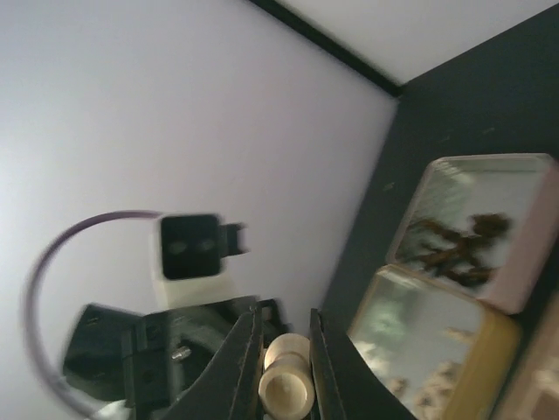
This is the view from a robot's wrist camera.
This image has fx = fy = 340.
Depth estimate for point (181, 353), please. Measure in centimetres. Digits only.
19.0
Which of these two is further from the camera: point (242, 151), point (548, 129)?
point (242, 151)
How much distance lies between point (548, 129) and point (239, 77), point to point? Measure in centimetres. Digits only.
56.0
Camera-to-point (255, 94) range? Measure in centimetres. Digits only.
75.2
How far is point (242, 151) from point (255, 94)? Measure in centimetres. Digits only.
13.2
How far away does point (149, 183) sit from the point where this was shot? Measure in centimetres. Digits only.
68.5
